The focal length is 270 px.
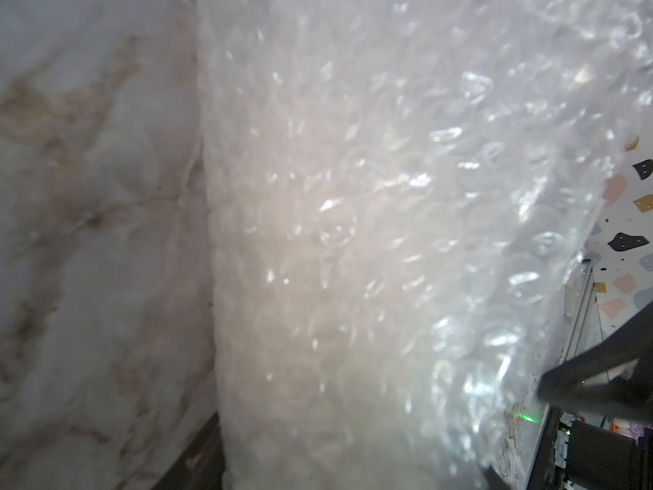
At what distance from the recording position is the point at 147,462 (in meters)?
0.085

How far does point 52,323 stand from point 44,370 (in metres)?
0.011

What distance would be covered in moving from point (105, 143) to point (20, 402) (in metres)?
0.067

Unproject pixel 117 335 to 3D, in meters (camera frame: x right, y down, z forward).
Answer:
(-0.061, 0.025, 0.083)

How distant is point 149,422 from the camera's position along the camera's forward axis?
0.086 metres

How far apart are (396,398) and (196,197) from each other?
0.280 feet

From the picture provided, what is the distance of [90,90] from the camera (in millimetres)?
82

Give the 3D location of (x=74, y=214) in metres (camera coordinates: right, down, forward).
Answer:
(-0.070, -0.008, 0.078)

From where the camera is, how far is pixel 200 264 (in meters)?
0.095

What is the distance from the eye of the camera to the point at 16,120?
0.073 meters

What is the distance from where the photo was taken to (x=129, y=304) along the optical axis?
8.5 centimetres

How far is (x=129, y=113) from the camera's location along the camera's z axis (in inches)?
3.41

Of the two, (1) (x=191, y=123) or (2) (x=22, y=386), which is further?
(1) (x=191, y=123)

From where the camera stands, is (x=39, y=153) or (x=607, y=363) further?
(x=607, y=363)

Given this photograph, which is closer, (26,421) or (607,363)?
(26,421)

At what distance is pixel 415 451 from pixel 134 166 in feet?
0.354

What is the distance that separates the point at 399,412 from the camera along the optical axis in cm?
6.6
